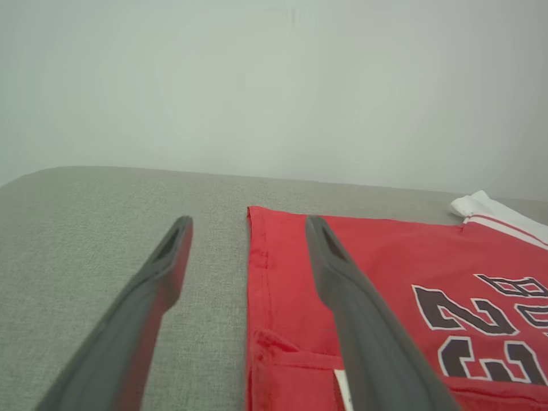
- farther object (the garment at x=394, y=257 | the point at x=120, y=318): garment at x=394, y=257
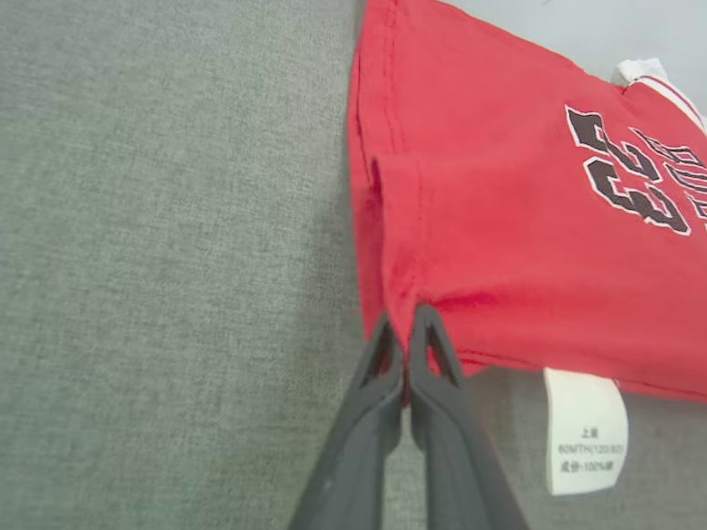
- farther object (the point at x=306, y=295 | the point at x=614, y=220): point at x=614, y=220
